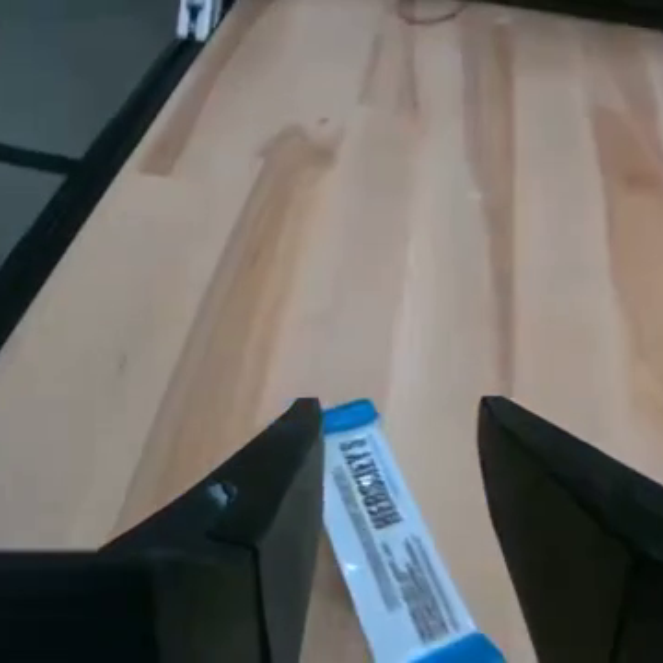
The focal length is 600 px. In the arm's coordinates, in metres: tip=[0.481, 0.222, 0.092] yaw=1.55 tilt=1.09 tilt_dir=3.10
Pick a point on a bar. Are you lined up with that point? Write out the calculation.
Bar: at (391, 551)
Spot straight below the gripper: (385, 580)
Offset right in the image ≈ 0.003 m
Offset up in the image ≈ 0.008 m
Image right, in the arm's axes = (cos(yaw), sin(yaw)) = (cos(1.55), sin(1.55)) = (0.021, 1.000)
Image up, in the arm's axes = (-sin(yaw), cos(yaw)) = (-1.000, 0.021)
Move = offset right × image right + offset up × image up = 0.003 × (0.021, 1.000) + 0.008 × (-1.000, 0.021) = (-0.008, 0.003) m
Goal = tip + move = (0.481, 0.222) + (-0.008, 0.003) = (0.473, 0.225) m
Length of the move = √((-0.008)² + 0.003²) = 0.009 m
Lined up (within 0.02 m)? 0.009 < 0.02, so yes
